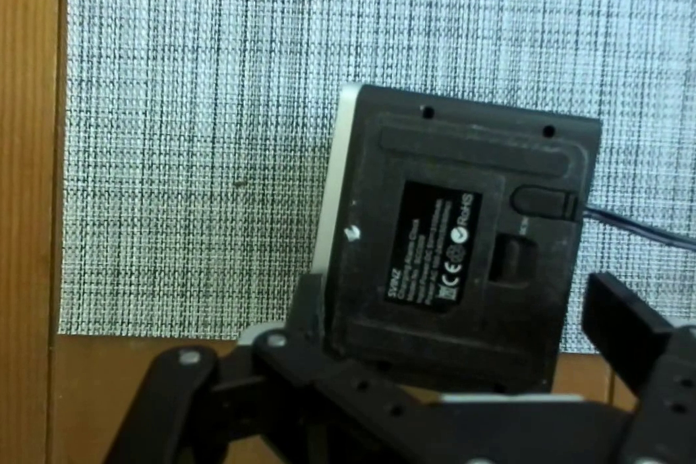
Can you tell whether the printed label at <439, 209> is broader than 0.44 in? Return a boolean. true
